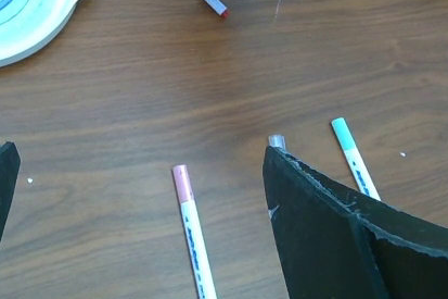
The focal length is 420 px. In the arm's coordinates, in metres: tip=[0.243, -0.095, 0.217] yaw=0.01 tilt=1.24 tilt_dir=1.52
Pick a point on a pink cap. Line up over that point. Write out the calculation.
Pink cap: at (182, 184)
Spot straight below the gripper: (101, 216)
Gap right in the picture ≈ 0.065 m
Gap up in the picture ≈ 0.027 m
Picture right, in the arm's axes = (cos(yaw), sin(yaw)) = (cos(0.01), sin(0.01)) = (1.000, 0.010)
Picture up, in the arm's axes = (-sin(yaw), cos(yaw)) = (-0.010, 1.000)
Move = gap right × picture right + gap up × picture up = 0.065 × (1.000, 0.010) + 0.027 × (-0.010, 1.000) = (0.065, 0.028) m
New position = tip + move = (0.243, -0.095) + (0.065, 0.028) = (0.308, -0.067) m
Distance to move = √(0.065² + 0.028²) = 0.071 m
Lined up to begin with (within 0.02 m)? 0.071 ≥ 0.02, so no
